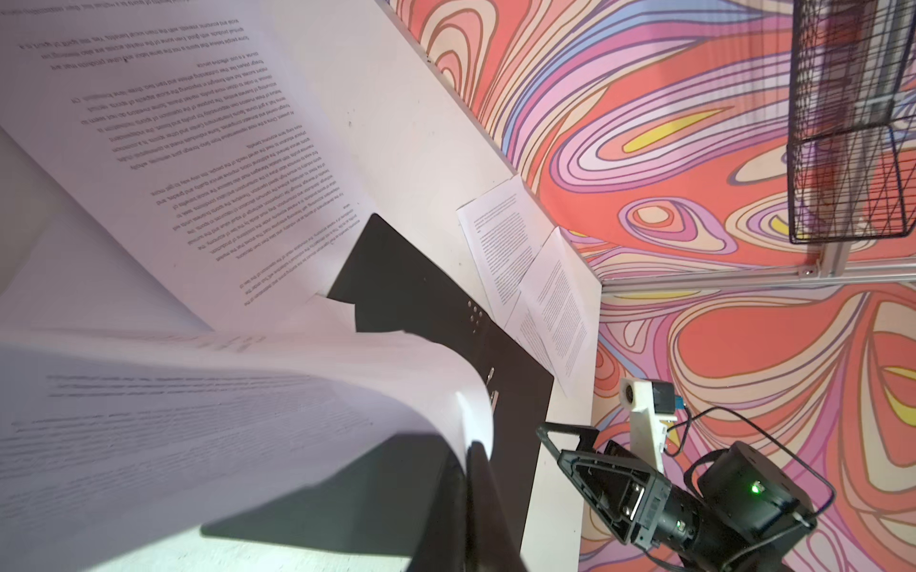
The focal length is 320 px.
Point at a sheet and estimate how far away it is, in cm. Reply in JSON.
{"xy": [157, 104], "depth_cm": 24.4}
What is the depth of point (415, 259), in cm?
41.9
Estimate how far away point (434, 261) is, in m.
0.45
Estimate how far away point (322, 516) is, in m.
0.31
